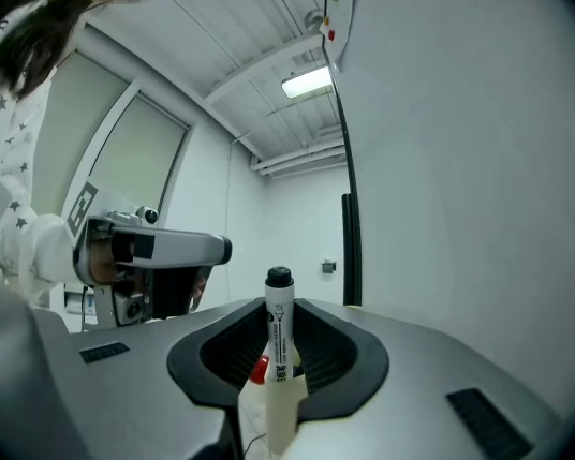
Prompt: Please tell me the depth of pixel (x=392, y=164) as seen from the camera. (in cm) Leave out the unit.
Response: 15.9

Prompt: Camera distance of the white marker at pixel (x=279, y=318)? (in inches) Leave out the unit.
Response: 3.8

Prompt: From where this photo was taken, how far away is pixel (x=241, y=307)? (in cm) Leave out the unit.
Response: 9.1

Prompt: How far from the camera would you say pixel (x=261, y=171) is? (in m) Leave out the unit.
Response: 2.677

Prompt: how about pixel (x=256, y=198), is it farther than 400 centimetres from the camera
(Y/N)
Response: N

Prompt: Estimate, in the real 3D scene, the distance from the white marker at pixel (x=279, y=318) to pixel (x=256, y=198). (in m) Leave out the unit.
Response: 2.754

